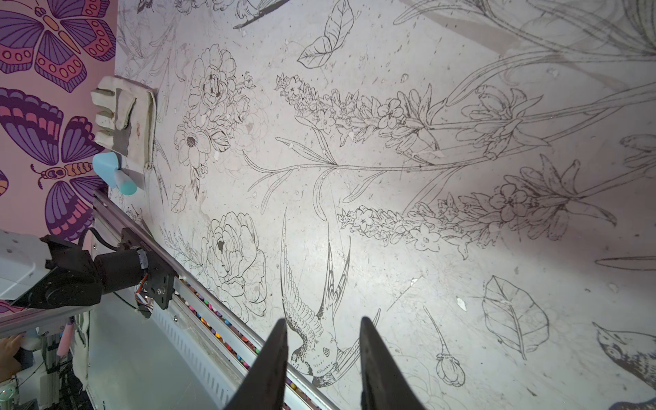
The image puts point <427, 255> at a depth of 17.7 centimetres.
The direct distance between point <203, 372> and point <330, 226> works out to 31.2 centimetres.
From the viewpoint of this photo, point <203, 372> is 34.6 centimetres away.
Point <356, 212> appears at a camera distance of 20.7 centimetres.
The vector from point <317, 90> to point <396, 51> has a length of 7.6 centimetres.
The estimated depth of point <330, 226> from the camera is 22.2 centimetres.
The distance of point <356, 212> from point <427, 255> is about 6.6 centimetres.
